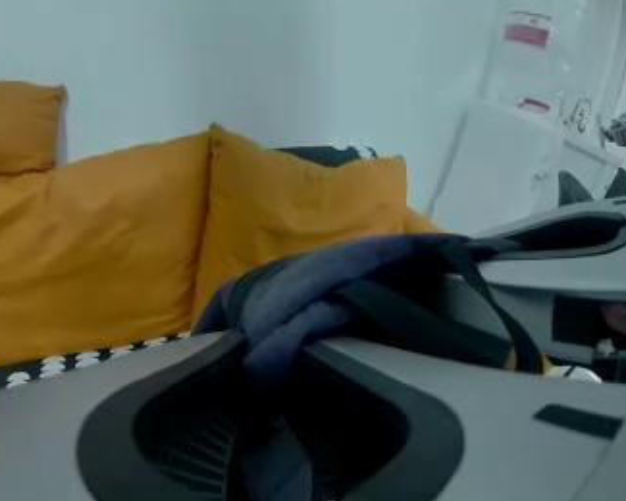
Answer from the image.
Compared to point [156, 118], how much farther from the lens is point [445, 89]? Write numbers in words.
thirty-seven centimetres
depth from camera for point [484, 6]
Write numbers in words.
seventy-one centimetres
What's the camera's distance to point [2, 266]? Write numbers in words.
twenty-seven centimetres
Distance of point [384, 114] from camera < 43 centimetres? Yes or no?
no
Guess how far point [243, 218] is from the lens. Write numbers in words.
forty-five centimetres
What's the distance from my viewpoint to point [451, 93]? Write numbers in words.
eighty-six centimetres
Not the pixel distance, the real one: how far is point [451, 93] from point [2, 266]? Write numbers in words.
one hundred twenty-two centimetres
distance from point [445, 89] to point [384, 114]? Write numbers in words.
twenty-eight centimetres
